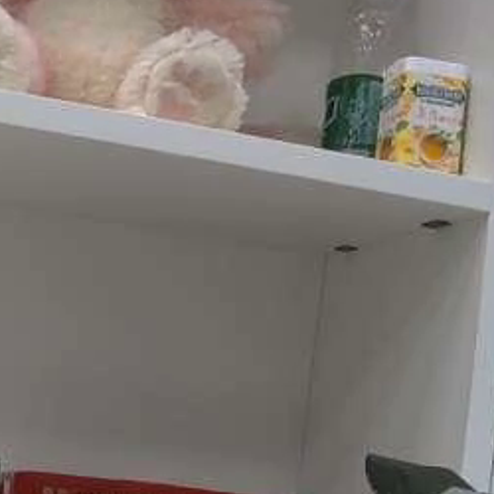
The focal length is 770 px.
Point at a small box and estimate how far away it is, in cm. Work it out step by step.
Location: (425, 89)
Edge pixels: (382, 109), (465, 118)
Size in the image = sqrt((465 - 382)^2 + (118 - 109)^2) = 83 px
Actual size: about 4.9 cm
Depth = focal length * actual size / size in the image = 770 * 4.9 / 83 = 45.5 cm
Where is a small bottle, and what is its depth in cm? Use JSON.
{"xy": [350, 117], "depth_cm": 52.1}
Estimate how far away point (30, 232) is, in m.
0.617
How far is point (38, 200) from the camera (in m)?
0.576
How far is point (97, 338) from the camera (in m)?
0.621
